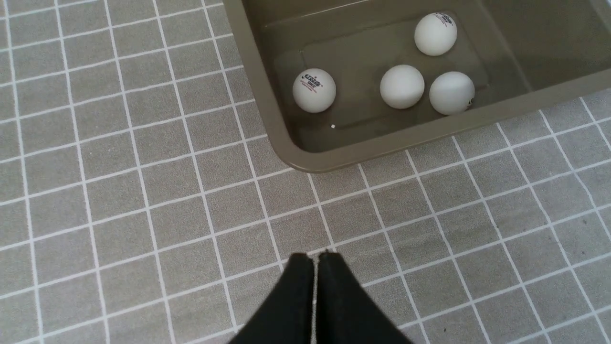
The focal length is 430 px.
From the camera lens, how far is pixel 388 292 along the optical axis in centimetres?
36.0

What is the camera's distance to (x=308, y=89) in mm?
386

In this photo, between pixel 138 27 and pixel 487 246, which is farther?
pixel 138 27

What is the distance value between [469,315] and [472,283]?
0.026m

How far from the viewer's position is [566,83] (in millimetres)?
333

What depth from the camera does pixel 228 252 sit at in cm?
36.4

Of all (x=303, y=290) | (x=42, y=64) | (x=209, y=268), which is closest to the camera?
(x=303, y=290)

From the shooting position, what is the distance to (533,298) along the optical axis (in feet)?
1.198

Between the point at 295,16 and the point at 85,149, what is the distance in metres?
0.243

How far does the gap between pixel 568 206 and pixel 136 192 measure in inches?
15.27

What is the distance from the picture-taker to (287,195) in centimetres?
38.4

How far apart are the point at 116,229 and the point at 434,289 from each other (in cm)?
27.3

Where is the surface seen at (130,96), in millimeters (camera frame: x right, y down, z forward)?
(-169, -77, 412)

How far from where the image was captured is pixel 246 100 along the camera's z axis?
1.368ft

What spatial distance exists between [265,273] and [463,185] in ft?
0.643

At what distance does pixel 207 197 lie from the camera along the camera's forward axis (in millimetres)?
380

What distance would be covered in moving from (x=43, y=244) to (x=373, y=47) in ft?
1.160

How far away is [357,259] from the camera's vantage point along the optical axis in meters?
0.367

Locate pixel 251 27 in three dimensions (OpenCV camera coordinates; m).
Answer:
(-0.044, -0.118, 0.339)

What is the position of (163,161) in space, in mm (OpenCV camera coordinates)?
(-130, -15, 390)

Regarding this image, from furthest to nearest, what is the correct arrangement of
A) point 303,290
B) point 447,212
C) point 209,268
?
point 447,212, point 209,268, point 303,290

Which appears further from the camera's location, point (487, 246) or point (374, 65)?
point (374, 65)

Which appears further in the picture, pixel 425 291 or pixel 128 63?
pixel 128 63
